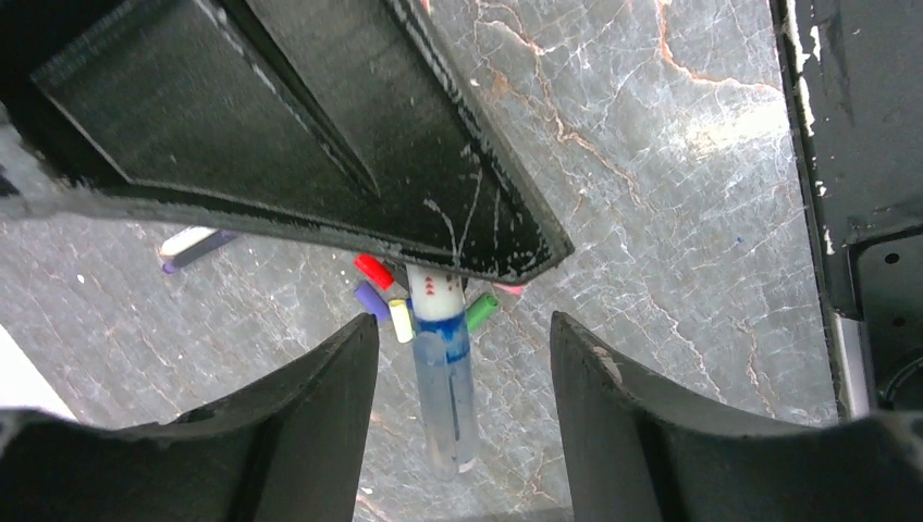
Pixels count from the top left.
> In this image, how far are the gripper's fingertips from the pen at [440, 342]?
5.1 centimeters
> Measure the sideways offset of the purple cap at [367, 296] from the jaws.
left: 7.0 centimeters
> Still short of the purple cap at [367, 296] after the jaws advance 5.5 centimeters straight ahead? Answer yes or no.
yes
